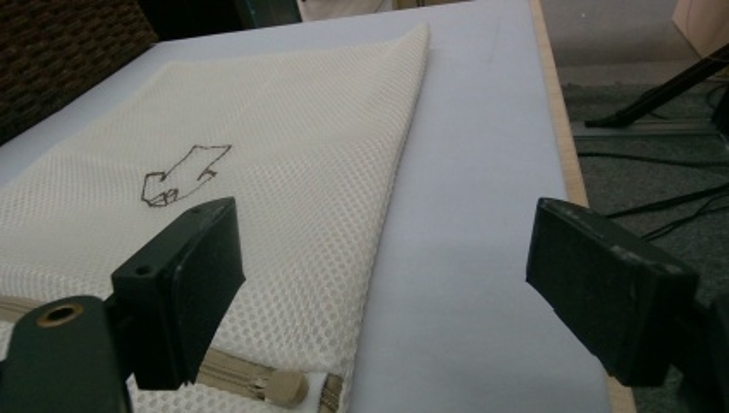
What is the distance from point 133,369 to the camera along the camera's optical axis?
0.07 metres

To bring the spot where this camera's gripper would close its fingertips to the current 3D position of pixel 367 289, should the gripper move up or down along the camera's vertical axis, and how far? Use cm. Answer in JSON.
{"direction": "down", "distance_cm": 2.8}

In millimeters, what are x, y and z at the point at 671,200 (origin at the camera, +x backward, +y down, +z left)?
(-1044, -19, -870)

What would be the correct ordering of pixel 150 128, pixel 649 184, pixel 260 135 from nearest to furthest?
pixel 260 135 < pixel 150 128 < pixel 649 184

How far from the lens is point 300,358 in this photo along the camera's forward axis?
14.6 cm

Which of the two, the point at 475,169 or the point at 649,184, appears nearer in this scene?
the point at 475,169

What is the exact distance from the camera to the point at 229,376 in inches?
5.64

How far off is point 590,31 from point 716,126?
2.232 feet

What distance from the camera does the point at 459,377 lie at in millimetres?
130

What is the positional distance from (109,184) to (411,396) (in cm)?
25.8

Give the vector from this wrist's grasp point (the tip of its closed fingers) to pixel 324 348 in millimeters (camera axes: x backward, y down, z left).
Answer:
(-34, 47, 24)

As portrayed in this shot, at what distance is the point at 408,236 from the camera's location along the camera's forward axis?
0.18 meters

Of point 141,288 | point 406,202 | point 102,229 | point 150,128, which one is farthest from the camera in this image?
point 150,128

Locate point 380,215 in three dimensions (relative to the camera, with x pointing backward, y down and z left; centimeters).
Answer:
(-19.2, 0.4, -0.9)

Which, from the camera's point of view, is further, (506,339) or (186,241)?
(506,339)

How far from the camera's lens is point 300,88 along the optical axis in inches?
12.84

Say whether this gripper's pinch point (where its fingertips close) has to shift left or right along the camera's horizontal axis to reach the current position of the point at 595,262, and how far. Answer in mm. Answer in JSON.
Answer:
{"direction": "right", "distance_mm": 38}

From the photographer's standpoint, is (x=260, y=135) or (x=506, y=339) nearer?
(x=506, y=339)

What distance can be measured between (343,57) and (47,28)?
0.32 m

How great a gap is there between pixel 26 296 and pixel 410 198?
0.21 meters

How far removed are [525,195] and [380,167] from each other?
0.08m

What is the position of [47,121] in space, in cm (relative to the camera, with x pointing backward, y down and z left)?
(-39.3, -9.1, 33.5)

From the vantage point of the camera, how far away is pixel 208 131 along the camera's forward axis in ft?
0.99

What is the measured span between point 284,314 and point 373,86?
0.661ft

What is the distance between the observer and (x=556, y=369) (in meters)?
0.13

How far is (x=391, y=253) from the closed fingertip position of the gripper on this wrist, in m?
0.07

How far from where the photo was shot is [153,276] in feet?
0.21
